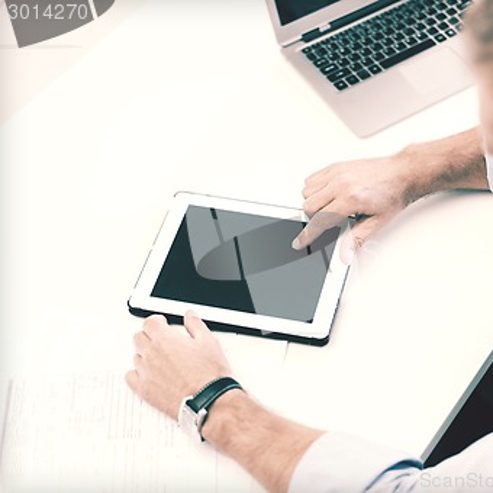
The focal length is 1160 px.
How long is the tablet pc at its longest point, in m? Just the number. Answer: 0.23
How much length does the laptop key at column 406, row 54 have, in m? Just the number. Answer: 0.09
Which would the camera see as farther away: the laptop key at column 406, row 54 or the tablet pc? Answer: laptop key
